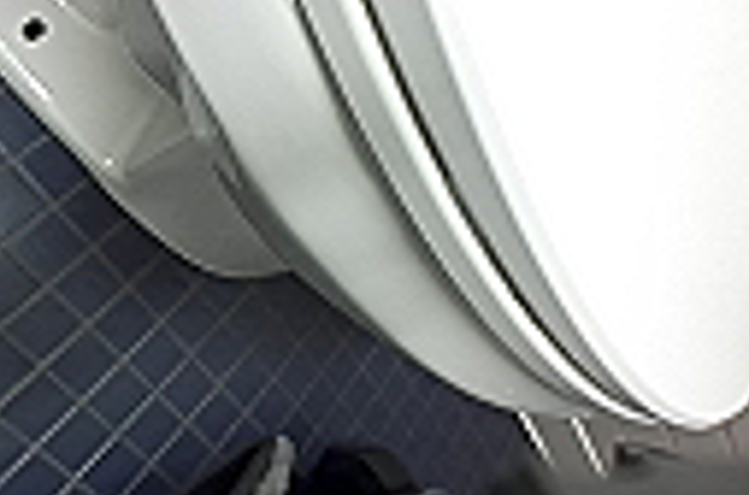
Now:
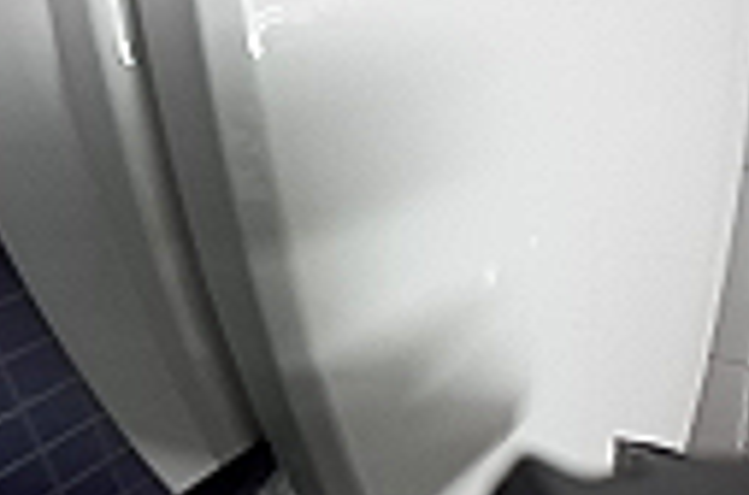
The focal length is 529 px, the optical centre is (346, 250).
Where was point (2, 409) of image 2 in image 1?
[206, 390]
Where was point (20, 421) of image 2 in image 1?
[222, 395]
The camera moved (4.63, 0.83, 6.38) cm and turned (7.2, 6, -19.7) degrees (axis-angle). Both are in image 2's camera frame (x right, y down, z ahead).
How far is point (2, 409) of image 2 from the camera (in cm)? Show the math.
Same point in image 1: (206, 390)
Lens distortion: small
Without the rotation = (206, 390) rotated by (-7.2, -6, 19.7) degrees = (85, 399)
Shift in x = 85 - 2 = 83 px
Pixels from centre = 85 - 346 = -261 px
Depth = (focal length * move right - pixels from centre * move ahead) / shift = (529 * 4.63 - (-261) * 6.38) / 83 = (2449.27 - (-1665.18)) / 83 = 4114.45 / 83 = 49.6 cm
